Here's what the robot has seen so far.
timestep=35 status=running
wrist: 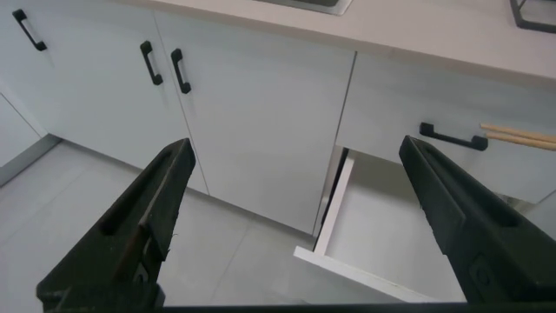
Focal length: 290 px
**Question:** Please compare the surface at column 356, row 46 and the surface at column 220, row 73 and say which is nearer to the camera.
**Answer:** surface at column 356, row 46

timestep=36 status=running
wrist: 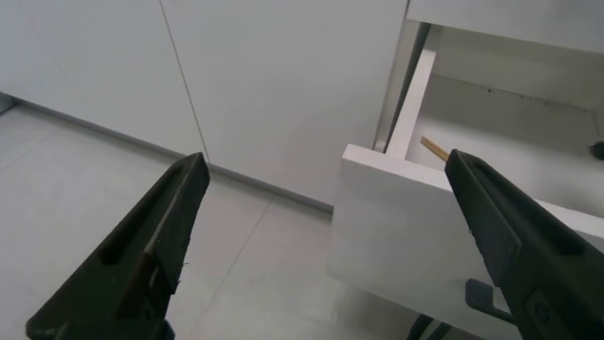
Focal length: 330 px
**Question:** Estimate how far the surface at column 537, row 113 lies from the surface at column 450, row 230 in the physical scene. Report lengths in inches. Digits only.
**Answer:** 16.3

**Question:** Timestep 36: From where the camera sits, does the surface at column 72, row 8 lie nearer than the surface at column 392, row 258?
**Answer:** no

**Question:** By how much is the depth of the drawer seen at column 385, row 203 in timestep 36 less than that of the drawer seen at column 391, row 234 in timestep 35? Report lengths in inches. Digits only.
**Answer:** 14.7

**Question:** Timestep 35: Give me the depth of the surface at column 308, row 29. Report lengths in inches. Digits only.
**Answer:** 16.3

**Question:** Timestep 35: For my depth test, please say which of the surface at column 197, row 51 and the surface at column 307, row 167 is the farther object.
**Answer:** surface at column 307, row 167

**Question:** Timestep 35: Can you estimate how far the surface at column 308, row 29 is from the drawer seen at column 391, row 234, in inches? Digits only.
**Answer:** 18.5

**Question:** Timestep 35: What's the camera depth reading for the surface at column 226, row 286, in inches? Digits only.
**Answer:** 34.3

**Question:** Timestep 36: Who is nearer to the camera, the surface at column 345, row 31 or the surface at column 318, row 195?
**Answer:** surface at column 345, row 31

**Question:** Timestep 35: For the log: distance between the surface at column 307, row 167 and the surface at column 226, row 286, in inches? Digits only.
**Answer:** 19.0

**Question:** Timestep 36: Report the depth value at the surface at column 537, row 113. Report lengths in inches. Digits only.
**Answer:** 21.1

